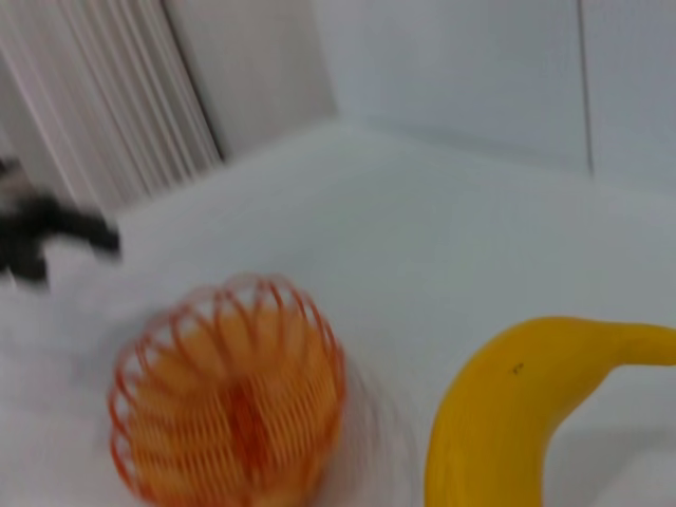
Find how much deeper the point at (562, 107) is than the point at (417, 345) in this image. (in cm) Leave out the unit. 12.2
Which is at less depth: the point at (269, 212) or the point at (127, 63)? point at (269, 212)
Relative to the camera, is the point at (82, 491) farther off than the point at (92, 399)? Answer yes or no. No
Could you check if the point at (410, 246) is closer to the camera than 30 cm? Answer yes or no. No
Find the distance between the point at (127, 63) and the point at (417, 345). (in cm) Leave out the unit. 154.6
